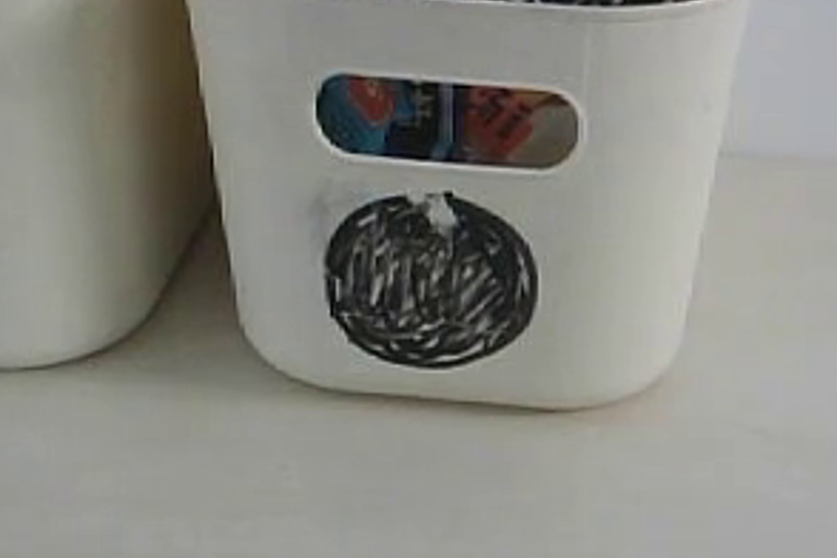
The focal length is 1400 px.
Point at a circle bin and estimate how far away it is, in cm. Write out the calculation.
Location: (587, 243)
Edge pixels: (212, 116), (724, 116)
Apparent size = 724 - 212 = 512 px
Real size ≈ 15.6 cm
Depth = focal length · real size / apparent size = 1400 · 15.6 / 512 = 42.7 cm
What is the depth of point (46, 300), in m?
0.480
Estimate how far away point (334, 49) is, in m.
0.393
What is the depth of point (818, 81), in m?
0.638
